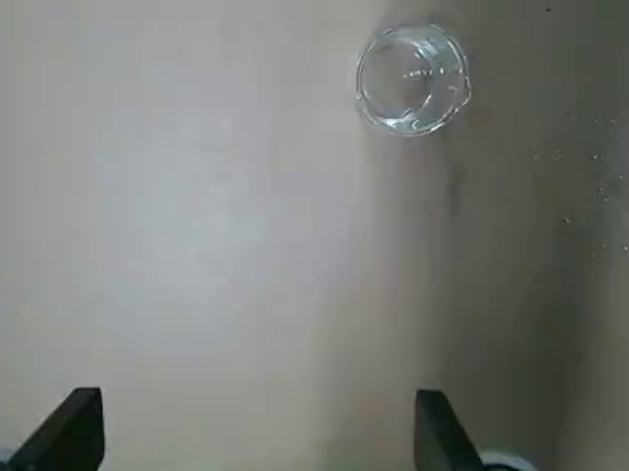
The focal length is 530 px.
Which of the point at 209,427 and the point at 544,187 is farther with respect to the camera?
the point at 209,427

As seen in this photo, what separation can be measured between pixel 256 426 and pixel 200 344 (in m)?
0.132

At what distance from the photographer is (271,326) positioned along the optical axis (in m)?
0.636

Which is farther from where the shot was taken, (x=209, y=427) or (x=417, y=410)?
(x=209, y=427)

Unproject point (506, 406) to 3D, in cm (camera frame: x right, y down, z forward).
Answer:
(23.5, 21.0, 66.4)

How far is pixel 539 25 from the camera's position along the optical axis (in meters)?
0.539

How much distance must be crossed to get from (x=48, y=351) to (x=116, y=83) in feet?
1.127

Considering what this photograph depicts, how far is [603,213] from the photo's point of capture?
595 mm

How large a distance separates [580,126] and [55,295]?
62.6 centimetres

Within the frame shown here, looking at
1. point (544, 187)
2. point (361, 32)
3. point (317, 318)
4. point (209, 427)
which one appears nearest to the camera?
point (361, 32)

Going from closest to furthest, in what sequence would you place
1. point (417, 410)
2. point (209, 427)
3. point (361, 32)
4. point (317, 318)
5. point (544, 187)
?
point (417, 410) → point (361, 32) → point (544, 187) → point (317, 318) → point (209, 427)

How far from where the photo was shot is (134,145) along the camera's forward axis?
57.5 cm

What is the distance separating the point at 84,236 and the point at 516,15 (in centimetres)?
52.6

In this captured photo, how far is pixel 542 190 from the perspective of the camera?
23.13 inches

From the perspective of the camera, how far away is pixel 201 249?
609 millimetres

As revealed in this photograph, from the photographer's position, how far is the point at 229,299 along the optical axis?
0.626 metres

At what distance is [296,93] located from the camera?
55.9 cm

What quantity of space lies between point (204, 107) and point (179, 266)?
0.187 m

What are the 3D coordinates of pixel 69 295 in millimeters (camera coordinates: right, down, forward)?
(-296, 72, 627)

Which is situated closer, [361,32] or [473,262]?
[361,32]

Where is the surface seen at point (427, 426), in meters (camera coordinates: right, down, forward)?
(0.027, 0.046, 0.129)

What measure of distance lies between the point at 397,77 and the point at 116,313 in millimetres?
424

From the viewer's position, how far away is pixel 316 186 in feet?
1.926
